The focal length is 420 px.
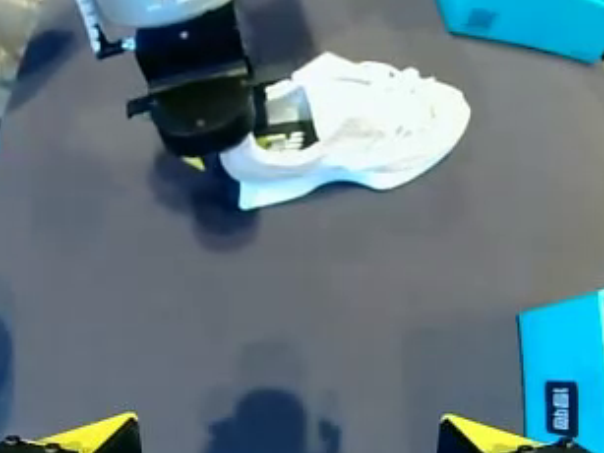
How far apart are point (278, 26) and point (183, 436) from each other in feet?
1.69

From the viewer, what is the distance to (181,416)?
36.5 centimetres

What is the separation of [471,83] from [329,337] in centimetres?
39.0

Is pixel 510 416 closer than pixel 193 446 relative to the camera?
No

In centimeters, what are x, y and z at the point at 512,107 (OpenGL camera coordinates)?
(29.2, 17.3, -51.0)

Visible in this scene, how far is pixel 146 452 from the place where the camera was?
13.77 inches

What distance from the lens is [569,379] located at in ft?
1.03

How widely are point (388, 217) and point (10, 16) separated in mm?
1362

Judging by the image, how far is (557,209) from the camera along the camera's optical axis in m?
0.47

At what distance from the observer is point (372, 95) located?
14.83 inches

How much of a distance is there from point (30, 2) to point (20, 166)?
1020 mm

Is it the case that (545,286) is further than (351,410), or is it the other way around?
(545,286)

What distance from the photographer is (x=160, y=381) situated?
1.229ft

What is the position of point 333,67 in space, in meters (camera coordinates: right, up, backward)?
(0.030, 0.152, -0.377)

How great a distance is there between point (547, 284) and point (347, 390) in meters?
0.28

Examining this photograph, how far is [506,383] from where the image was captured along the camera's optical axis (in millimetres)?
394

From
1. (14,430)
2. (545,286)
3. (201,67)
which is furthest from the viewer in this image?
(545,286)

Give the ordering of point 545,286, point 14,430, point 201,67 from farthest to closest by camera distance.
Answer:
point 545,286, point 14,430, point 201,67

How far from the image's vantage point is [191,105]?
25.3 cm

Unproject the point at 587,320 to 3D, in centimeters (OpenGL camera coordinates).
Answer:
(25.6, -7.6, -29.9)

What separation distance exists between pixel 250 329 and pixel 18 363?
27.1 cm

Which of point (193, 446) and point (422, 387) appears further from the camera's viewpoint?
point (422, 387)

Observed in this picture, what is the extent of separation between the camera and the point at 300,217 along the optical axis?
0.44 m
